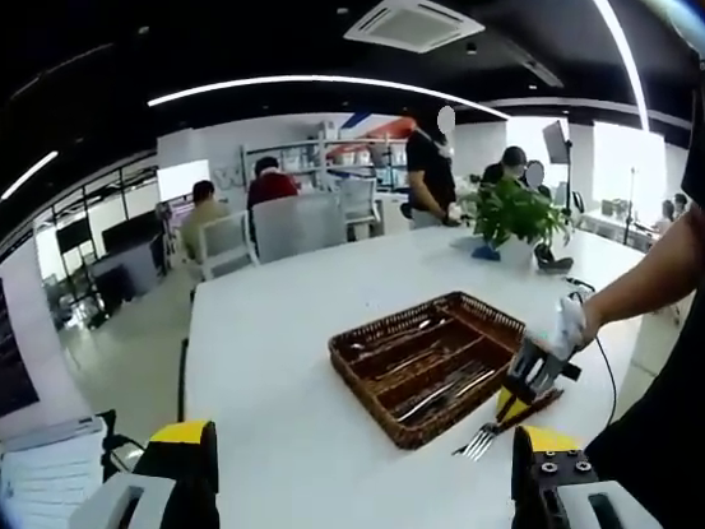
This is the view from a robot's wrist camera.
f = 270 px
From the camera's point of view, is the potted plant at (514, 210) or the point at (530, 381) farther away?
potted plant at (514, 210)

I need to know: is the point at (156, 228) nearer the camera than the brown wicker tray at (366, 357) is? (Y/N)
N.

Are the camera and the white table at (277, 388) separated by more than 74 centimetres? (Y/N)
N.

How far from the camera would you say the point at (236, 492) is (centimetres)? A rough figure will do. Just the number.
23

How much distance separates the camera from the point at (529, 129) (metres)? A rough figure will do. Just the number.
3.92

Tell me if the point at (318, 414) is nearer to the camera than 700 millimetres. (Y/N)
Y.

